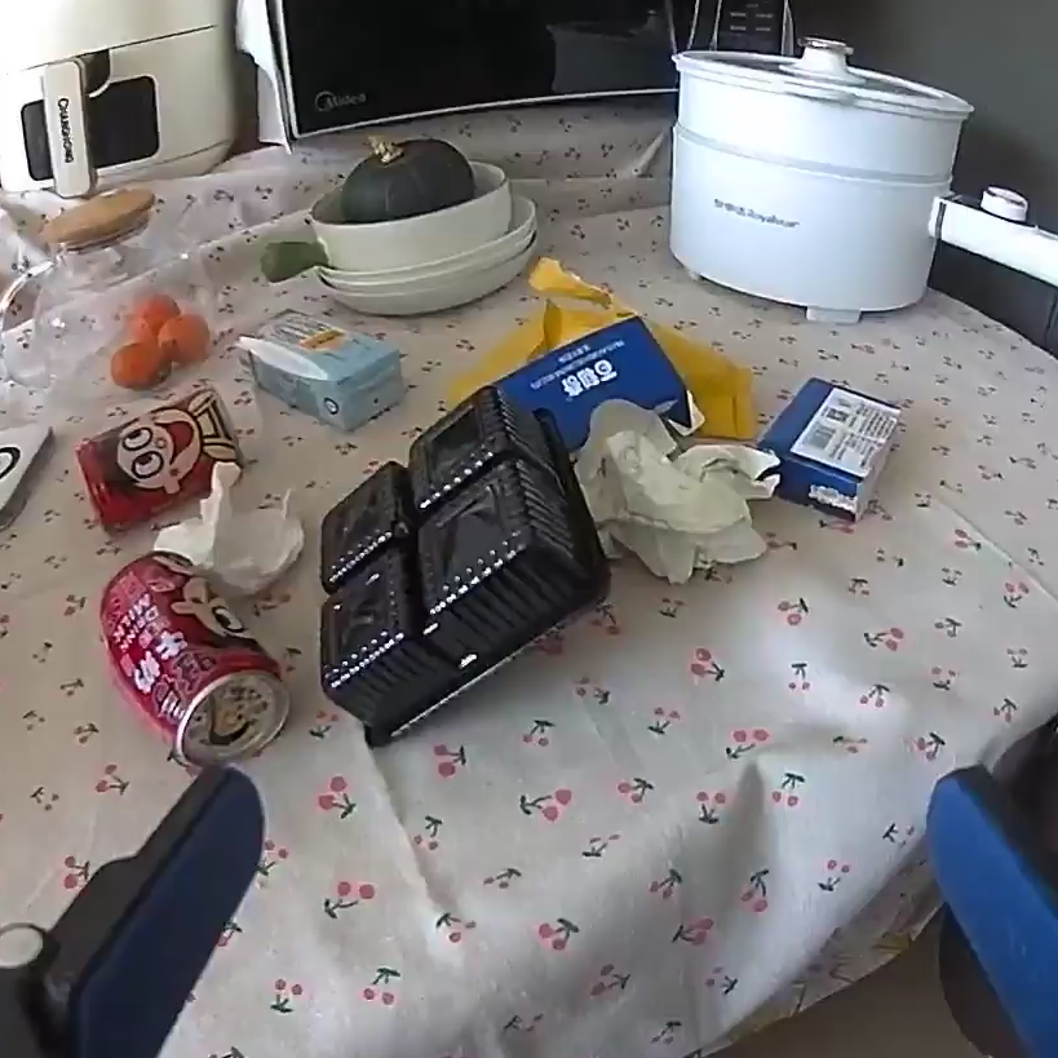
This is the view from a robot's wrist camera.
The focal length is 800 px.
**Question:** camera fixed. does the red can @ (x=185, y=656) move left or right to get centred horizontally?
**Answer:** right

**Question:** In the camera view, which way is the red can @ (x=185, y=656) from the white tissue @ (x=673, y=505): left or right?
**Answer:** left

**Question:** What horizontal direction, left or right, takes the blue box @ (x=831, y=441) to the red can @ (x=185, y=656) in this picture?
**Answer:** left

**Question:** Suppose the blue box @ (x=831, y=441) doesn't move. Would the red can @ (x=185, y=656) have to travel farther from the camera or closer to the camera to reach it?
**Answer:** farther

**Question:** Is the blue box @ (x=831, y=441) narrow enough to go between the gripper's fingers at their full opening of 2.8 cm? True or false?
**Answer:** False

**Question:** With respect to the picture, does the blue box @ (x=831, y=441) head down or up to reach the red can @ (x=185, y=656)?
**Answer:** down

